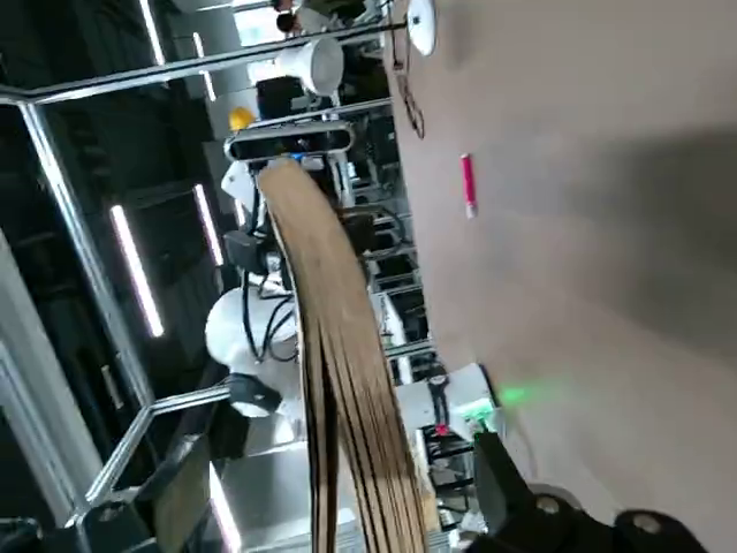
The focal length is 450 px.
Between pixel (426,399) and pixel (244,199), the object deeper in the scene is pixel (426,399).
Between pixel (417,90) and pixel (614,434), the object deeper in the scene is pixel (417,90).
Between pixel (683,99) and pixel (564,376), the object deeper in the scene is pixel (564,376).
The camera sees pixel (579,379) at a depth of 25.2 inches.
